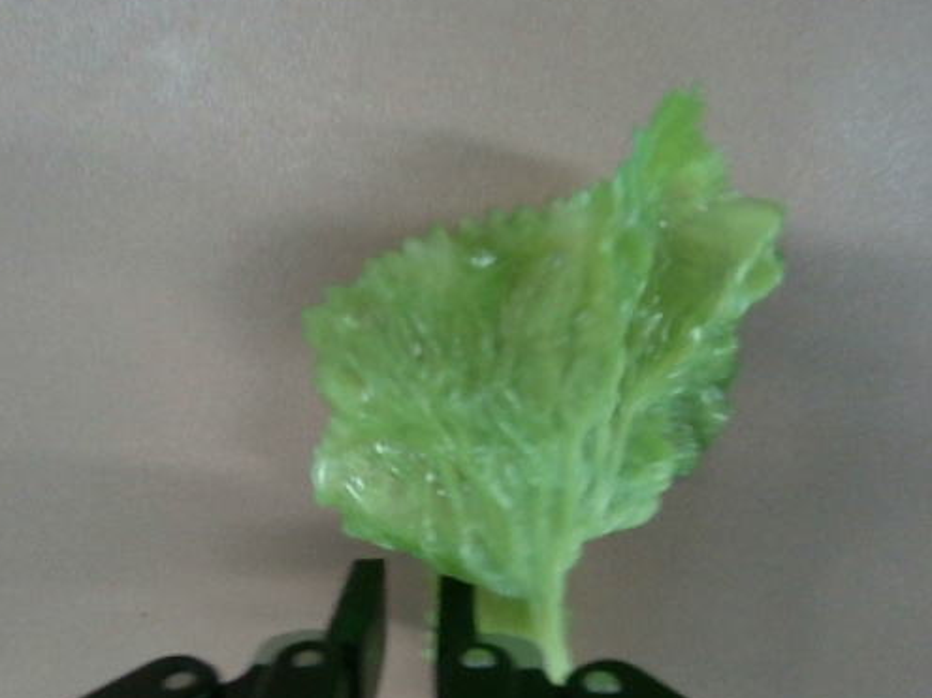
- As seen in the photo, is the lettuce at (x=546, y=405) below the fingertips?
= no
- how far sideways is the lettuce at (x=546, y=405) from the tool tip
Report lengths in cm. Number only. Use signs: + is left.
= -2.7
